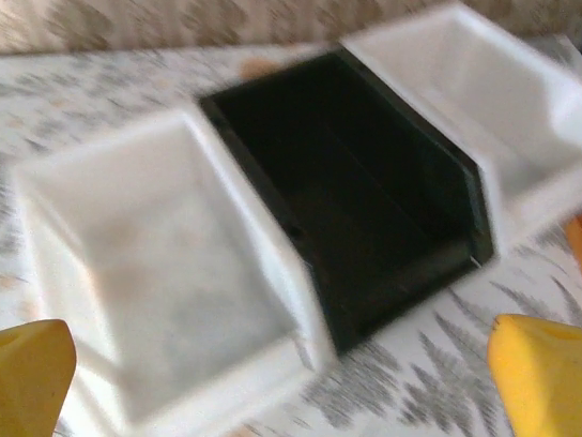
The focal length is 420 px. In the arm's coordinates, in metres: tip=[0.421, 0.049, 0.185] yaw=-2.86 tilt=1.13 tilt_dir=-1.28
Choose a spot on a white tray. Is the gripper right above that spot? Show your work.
White tray: pixel (181, 289)
Spot straight below the gripper: below the picture
Offset right in the picture: about -0.069 m
Offset up in the picture: about 0.091 m
Picture right, in the arm's axes = (cos(yaw), sin(yaw)) = (cos(-2.86), sin(-2.86)) = (-0.961, -0.278)
Picture up, in the arm's axes = (-sin(yaw), cos(yaw)) = (0.278, -0.961)
Move = offset right * picture right + offset up * picture up = -0.069 * (-0.961, -0.278) + 0.091 * (0.278, -0.961) = (0.092, -0.068) m
New position = tip + move = (0.421, 0.049) + (0.092, -0.068) = (0.513, -0.019) m
Length of the move = sqrt(0.092^2 + (-0.068)^2) = 0.114 m
Lined up (within 0.02 m)? 0.114 >= 0.02, so no
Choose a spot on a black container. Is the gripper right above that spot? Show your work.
Black container: pixel (376, 198)
Spot straight below the gripper: below the picture
Offset right in the picture: about 0.073 m
Offset up in the picture: about 0.161 m
Picture right, in the arm's axes = (cos(yaw), sin(yaw)) = (cos(-2.86), sin(-2.86)) = (-0.961, -0.278)
Picture up, in the arm's axes = (-sin(yaw), cos(yaw)) = (0.278, -0.961)
Move = offset right * picture right + offset up * picture up = 0.073 * (-0.961, -0.278) + 0.161 * (0.278, -0.961) = (-0.025, -0.175) m
New position = tip + move = (0.421, 0.049) + (-0.025, -0.175) = (0.396, -0.126) m
Length of the move = sqrt((-0.025)^2 + (-0.175)^2) = 0.177 m
Lined up (within 0.02 m)? 0.177 >= 0.02, so no
